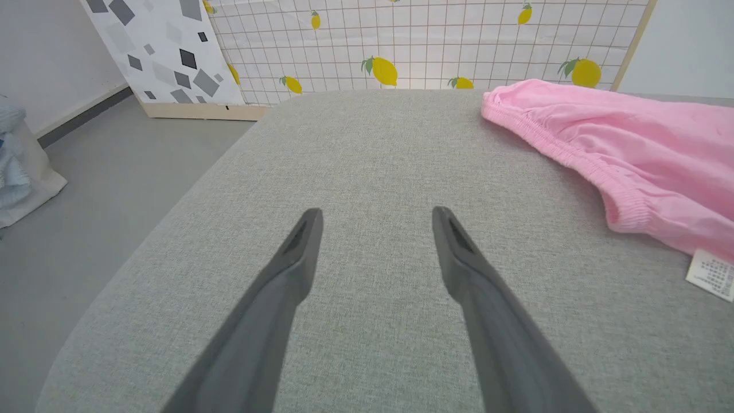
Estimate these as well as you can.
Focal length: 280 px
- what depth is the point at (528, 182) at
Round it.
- 10 in
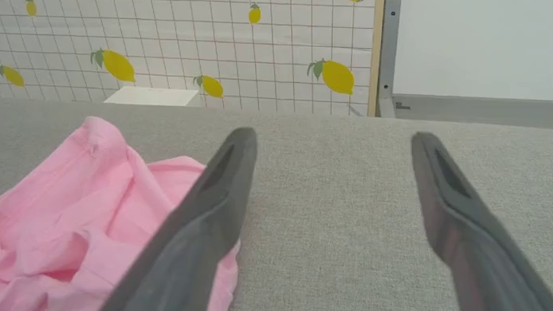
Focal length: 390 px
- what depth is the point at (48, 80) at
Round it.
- 45 in
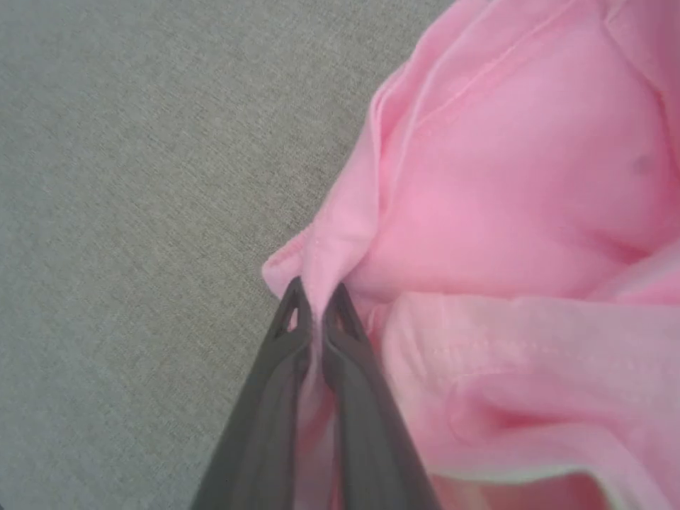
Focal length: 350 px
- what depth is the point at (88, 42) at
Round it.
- 6 in
